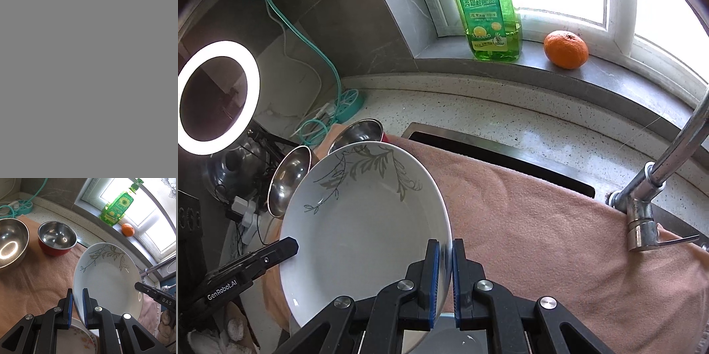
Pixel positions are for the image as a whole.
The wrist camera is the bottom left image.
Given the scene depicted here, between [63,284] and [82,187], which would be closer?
[63,284]

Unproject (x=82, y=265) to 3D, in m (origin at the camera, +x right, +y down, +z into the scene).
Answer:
(-0.008, -0.001, 0.146)

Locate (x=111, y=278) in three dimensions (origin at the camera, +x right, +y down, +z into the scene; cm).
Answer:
(4.9, 2.5, 18.4)

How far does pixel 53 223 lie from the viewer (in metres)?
0.244

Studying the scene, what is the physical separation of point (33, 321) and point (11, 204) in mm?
428

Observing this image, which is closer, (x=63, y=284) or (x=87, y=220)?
(x=63, y=284)

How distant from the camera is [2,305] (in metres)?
0.131

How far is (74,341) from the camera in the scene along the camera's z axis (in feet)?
0.551

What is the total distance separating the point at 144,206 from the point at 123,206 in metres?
0.210

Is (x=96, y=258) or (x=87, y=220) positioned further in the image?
(x=87, y=220)

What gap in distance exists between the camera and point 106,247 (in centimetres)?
17.9

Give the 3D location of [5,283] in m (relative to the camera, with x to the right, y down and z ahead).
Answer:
(-0.195, 0.042, 0.156)

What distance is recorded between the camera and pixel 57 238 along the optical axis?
265 millimetres

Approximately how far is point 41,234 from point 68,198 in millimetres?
261

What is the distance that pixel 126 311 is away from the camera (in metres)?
0.170

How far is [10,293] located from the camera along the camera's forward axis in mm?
154

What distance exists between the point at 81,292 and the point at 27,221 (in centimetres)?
31.1

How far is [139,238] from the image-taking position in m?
0.527

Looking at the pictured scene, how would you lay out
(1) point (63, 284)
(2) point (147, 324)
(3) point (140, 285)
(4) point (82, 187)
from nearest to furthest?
(3) point (140, 285) < (1) point (63, 284) < (4) point (82, 187) < (2) point (147, 324)

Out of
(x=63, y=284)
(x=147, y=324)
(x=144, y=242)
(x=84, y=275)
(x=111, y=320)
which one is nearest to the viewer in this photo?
(x=111, y=320)

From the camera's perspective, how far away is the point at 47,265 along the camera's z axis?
0.769ft

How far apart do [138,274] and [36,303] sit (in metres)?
0.250

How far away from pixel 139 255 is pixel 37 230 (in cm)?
53.1
